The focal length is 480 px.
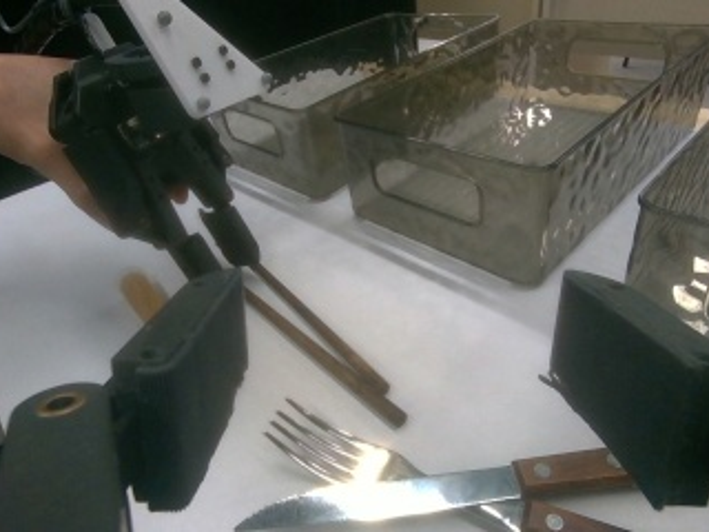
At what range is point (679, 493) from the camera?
2.83 inches

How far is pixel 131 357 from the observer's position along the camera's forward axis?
0.07 meters

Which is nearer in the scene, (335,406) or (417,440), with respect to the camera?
(417,440)

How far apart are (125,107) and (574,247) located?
0.851 ft

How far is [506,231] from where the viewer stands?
259mm

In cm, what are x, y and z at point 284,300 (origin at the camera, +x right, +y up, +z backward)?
(-4.3, -2.1, -29.6)

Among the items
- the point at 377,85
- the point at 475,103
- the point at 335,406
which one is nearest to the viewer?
the point at 335,406

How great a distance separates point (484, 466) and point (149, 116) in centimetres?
21.7

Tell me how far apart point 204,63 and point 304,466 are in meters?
0.19

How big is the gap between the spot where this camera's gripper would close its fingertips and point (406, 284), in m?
0.18

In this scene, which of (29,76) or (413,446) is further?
(29,76)

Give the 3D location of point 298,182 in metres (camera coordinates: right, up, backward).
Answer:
(-0.046, 0.068, -0.392)

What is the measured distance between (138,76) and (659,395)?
227 mm

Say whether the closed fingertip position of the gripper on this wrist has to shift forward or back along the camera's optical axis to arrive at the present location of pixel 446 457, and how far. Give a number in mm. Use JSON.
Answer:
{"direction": "forward", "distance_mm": 90}

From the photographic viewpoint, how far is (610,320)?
0.08m

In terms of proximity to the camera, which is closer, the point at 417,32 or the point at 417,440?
the point at 417,440

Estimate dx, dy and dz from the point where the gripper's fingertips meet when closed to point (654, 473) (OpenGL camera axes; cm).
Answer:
(3.7, -2.6, 3.8)

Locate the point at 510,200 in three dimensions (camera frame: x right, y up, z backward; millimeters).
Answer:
(80, 33, -245)

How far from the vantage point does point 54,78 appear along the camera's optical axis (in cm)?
22.6

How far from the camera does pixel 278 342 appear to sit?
270 millimetres

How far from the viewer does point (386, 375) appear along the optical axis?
241mm

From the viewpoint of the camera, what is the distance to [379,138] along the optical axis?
0.29m

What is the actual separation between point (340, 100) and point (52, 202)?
0.989 feet

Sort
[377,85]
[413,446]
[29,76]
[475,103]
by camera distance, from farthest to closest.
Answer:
1. [475,103]
2. [377,85]
3. [29,76]
4. [413,446]

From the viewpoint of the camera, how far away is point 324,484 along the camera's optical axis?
20.1cm

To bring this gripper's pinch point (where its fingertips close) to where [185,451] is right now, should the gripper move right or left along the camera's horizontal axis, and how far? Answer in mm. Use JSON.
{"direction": "left", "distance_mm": 33}

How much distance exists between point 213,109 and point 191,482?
19.4 centimetres
